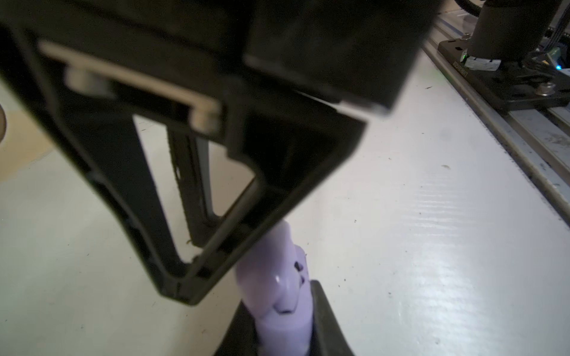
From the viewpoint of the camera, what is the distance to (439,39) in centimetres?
35.6

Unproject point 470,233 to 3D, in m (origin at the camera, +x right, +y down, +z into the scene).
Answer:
(0.126, 0.035, 0.136)

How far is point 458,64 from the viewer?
26.8 cm

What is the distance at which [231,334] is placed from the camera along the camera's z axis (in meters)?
0.064

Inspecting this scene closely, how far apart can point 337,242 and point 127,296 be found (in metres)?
0.167

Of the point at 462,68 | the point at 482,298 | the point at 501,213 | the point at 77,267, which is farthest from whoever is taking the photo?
the point at 462,68

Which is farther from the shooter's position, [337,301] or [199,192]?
[337,301]

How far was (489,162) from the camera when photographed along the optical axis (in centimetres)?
17.0

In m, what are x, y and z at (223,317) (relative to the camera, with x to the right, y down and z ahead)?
(-0.041, 0.087, 0.133)

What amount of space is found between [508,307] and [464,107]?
0.199 metres

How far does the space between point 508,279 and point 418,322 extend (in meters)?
0.058

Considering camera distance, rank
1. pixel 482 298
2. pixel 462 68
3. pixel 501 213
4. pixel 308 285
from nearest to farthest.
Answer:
pixel 308 285
pixel 482 298
pixel 501 213
pixel 462 68

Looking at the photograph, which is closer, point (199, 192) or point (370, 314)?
point (199, 192)

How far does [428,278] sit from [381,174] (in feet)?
0.283

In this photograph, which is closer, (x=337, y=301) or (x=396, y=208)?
(x=337, y=301)

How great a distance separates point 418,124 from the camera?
0.219 metres

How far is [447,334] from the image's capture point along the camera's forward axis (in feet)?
0.346

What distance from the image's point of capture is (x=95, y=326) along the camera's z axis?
14.6 cm

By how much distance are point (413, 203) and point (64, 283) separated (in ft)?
1.002

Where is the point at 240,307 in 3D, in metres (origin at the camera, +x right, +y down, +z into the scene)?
(-0.017, 0.046, 0.076)

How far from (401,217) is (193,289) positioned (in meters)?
0.148

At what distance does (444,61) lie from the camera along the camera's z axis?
299 millimetres

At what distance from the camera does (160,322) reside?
0.138 m
